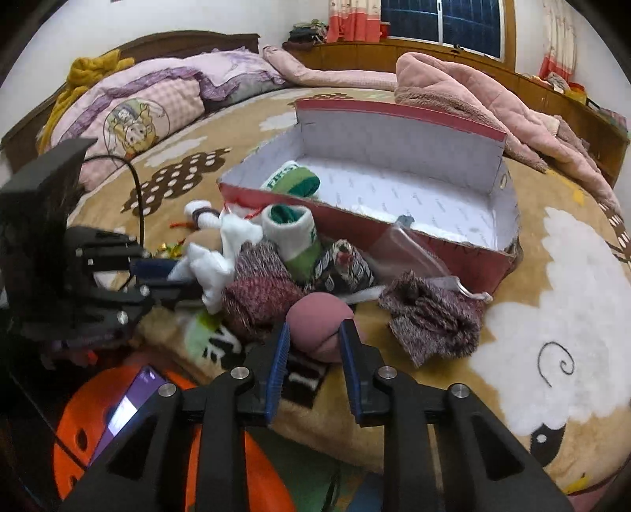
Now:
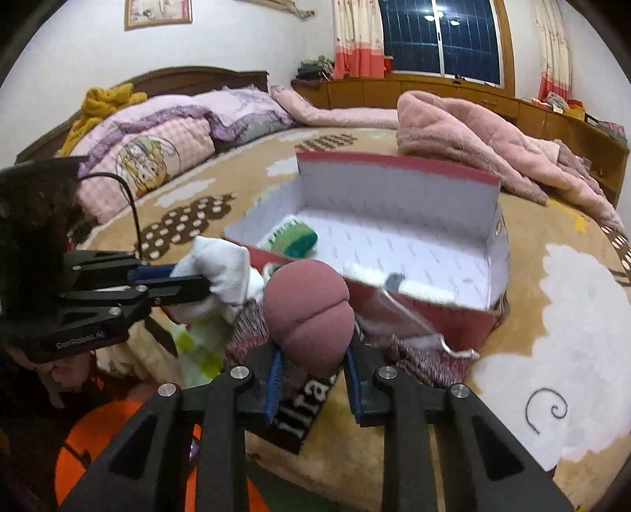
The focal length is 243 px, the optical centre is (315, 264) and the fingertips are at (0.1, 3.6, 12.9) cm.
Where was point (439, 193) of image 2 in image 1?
[443, 144]
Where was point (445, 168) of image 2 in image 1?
[450, 120]
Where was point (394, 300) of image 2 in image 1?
[409, 237]
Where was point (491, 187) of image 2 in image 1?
[496, 142]
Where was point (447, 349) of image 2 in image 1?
[463, 290]
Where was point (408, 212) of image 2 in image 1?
[412, 162]
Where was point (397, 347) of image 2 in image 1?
[416, 283]
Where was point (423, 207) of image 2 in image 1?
[427, 158]
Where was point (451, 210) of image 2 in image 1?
[455, 162]
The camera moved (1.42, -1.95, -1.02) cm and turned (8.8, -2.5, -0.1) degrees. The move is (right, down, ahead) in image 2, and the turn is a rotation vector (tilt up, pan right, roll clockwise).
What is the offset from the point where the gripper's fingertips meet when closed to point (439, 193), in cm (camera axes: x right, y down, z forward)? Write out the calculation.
Match in image 1: (443, 144)
Lens distortion: too large to triangulate
Depth ≈ 25.3 cm
Right of the camera ≈ 14.6 cm
Down from the camera ≈ -8.4 cm
From the fingertips = (right, down, depth) − fingertips = (14.6, -8.4, 25.3) − (0.1, 3.6, 12.9) = (14.5, -12.0, 12.4) cm
Is that point where the fingertips would close? no
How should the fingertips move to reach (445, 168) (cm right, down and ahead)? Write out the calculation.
Match in image 1: (450, 120)
Lens distortion: too large to triangulate
Depth ≈ 22.8 cm
Right of the camera ≈ 14.4 cm
Down from the camera ≈ -10.7 cm
From the fingertips = (right, down, depth) − fingertips = (14.4, -10.7, 22.8) − (0.1, 3.6, 12.9) = (14.3, -14.3, 9.9) cm
Is that point where the fingertips would close? no
